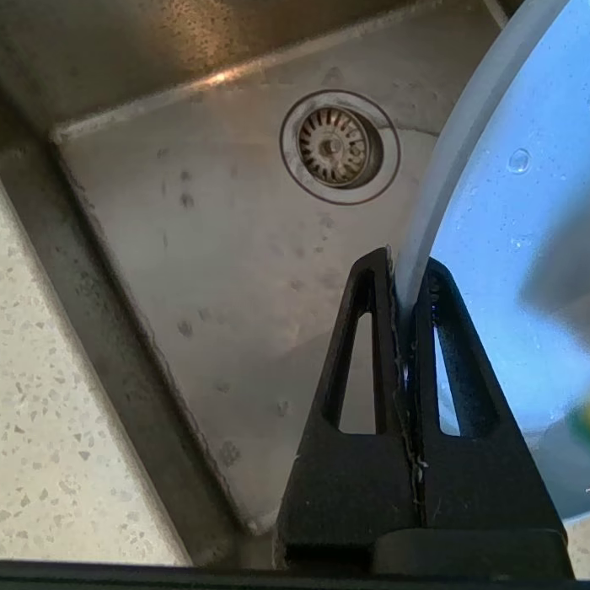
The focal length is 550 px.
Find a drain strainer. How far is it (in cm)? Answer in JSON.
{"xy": [340, 140], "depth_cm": 54.0}
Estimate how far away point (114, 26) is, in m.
0.40
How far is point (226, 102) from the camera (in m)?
0.52
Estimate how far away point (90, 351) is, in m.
0.26
